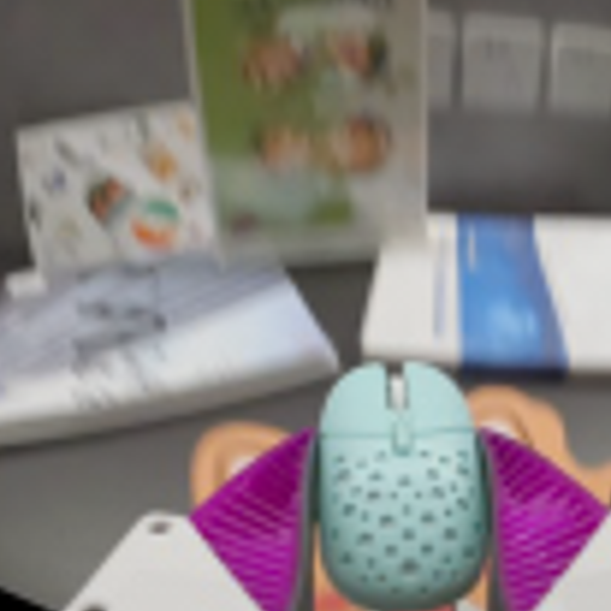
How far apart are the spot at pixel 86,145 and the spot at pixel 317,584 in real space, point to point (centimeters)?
The spot at pixel 86,145 and the spot at pixel 317,584 are 46.0 cm apart.

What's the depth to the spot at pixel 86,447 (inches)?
The camera sees the spot at pixel 86,447 at a depth of 13.1 in.

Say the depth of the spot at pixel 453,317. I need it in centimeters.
The z-distance from the camera to the spot at pixel 453,317 is 40.0 cm.

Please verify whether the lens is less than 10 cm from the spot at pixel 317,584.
no

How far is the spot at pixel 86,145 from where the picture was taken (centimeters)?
The spot at pixel 86,145 has a depth from the camera of 49.4 cm.

